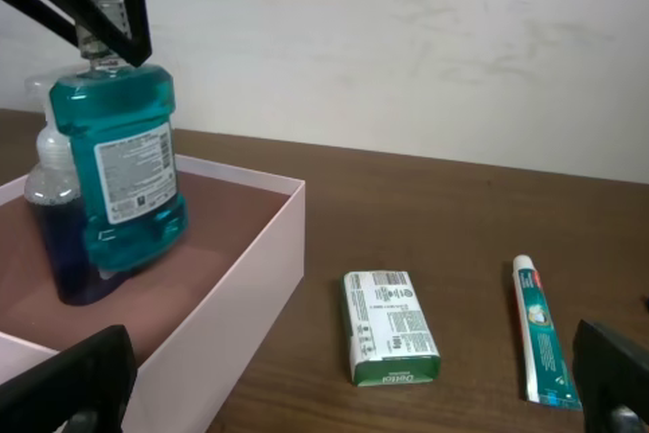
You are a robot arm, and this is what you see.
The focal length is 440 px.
Along where the gripper points, the separation between its tips and the mouthwash seen at (118,170) is 7.0 in.
With the gripper as reference, the small bottle seen at (62,252) sits to the left.
Relative to the end effector, the mouthwash seen at (118,170) falls on the left.
Projected onto the approach axis, the distance from the fingertips to the small bottle seen at (62,252) comes to 7.4 in.
